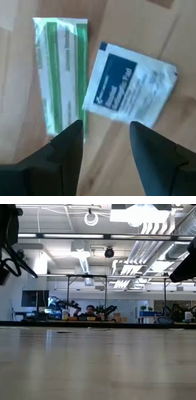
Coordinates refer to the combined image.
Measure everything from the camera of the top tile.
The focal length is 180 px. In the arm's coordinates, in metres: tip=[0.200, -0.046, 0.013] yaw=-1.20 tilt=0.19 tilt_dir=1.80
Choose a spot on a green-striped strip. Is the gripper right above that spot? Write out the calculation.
Green-striped strip: at (56, 72)
Spot straight below the gripper: (113, 117)
Gap right in the picture ≈ -0.041 m
Gap up in the picture ≈ 0.033 m
Picture right, in the arm's axes = (cos(yaw), sin(yaw)) = (cos(-1.20), sin(-1.20)) = (0.362, -0.932)
Picture up, in the arm's axes = (-sin(yaw), cos(yaw)) = (0.932, 0.362)
Move = gap right × picture right + gap up × picture up = -0.041 × (0.362, -0.932) + 0.033 × (0.932, 0.362) = (0.016, 0.050) m
Target = tip + move = (0.200, -0.046) + (0.016, 0.050) = (0.216, 0.004) m
Length of the move = √(0.016² + 0.050²) = 0.052 m
Lined up (within 0.02 m)? 0.052 ≥ 0.02, so no
